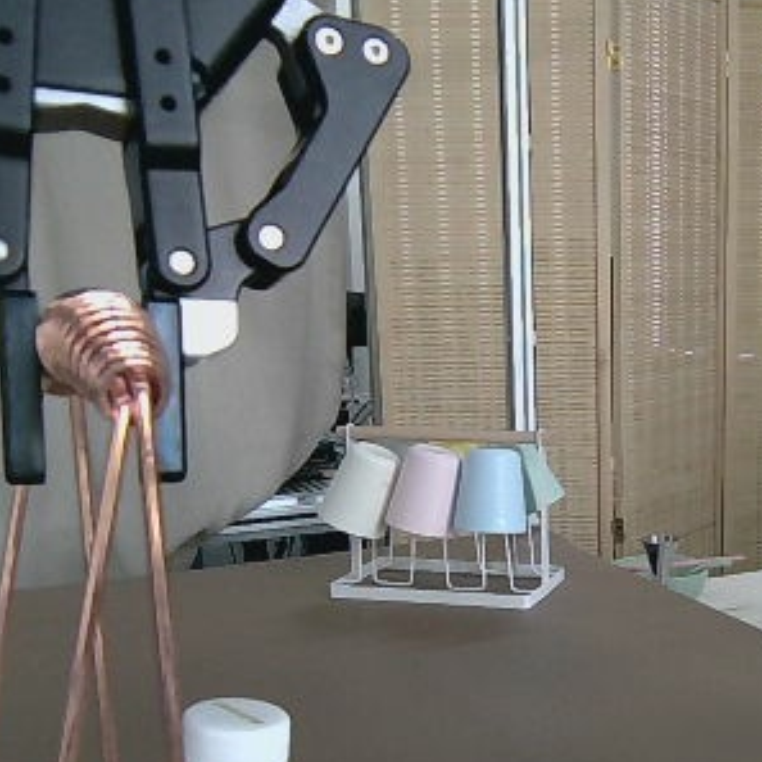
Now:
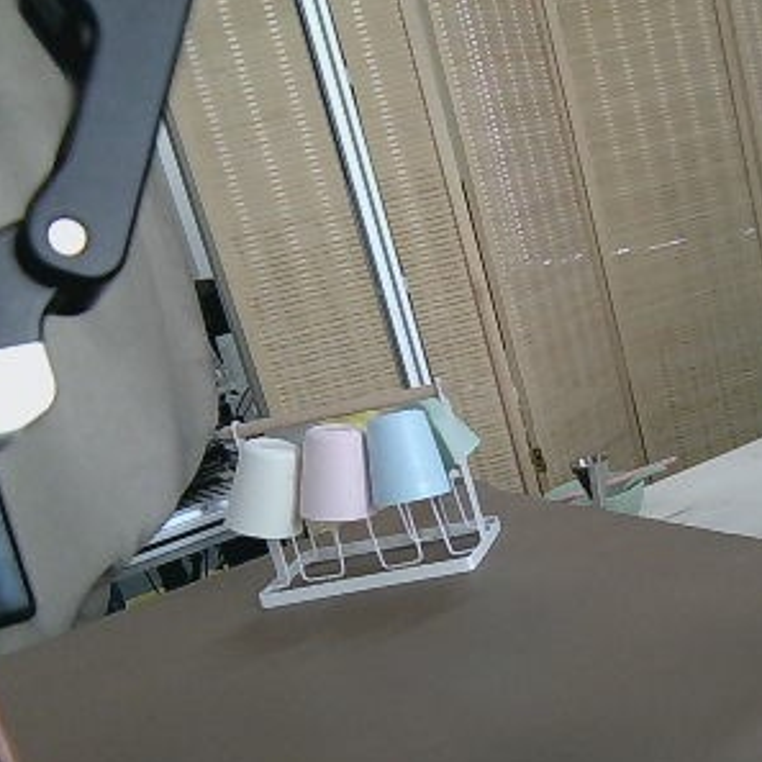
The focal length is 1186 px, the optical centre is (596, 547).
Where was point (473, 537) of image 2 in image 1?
[535, 580]
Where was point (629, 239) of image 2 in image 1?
[755, 346]
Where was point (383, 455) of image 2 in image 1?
[473, 485]
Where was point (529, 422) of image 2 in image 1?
[619, 492]
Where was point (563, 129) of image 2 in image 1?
[718, 232]
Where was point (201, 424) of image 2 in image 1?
[318, 422]
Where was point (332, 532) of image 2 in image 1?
[410, 544]
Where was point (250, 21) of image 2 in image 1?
[457, 73]
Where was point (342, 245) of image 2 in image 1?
[487, 289]
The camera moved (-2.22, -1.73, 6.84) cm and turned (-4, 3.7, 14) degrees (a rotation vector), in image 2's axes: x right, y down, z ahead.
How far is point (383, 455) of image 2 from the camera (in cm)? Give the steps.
Match in image 1: (473, 485)
Lens distortion: small
Without the rotation = (473, 485) rotated by (4, -3.7, -14) degrees = (373, 443)
Shift in y = 443 - 455 = -12 px
Pixels from centre = 443 - 547 = -104 px
Depth = (focal length * move down - pixels from centre * move ahead) / shift = (1186 * (-1.73) - (-104) * 6.84) / (-12) = (-2051.78 - (-711.36)) / (-12) = -1340.42 / (-12) = 111.7 cm
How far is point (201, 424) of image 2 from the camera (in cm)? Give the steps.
Match in image 1: (318, 422)
Lens distortion: small
Without the rotation = (318, 422) rotated by (4, -3.7, -14) degrees = (201, 418)
Shift in y = 418 - 424 = -6 px, too small to triangulate
Estimated depth ≈ 197.3 cm
